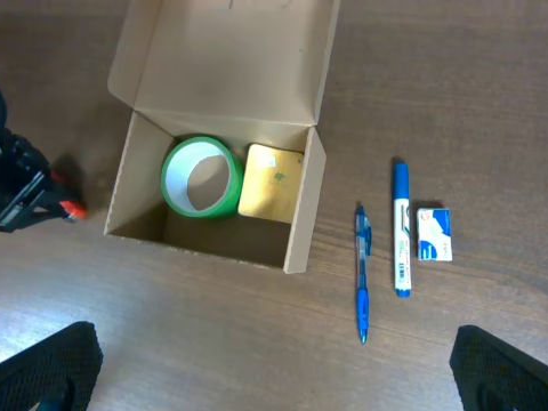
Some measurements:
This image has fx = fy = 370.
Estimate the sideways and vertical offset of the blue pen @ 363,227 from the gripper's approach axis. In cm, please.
You'd move 9.1 cm right and 11.8 cm down.
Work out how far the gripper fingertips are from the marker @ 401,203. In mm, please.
Approximately 323 mm.
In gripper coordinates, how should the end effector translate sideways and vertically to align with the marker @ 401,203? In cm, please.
Shift 12.8 cm right and 8.9 cm down.
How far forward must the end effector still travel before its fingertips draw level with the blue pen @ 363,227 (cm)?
About 28.3 cm.
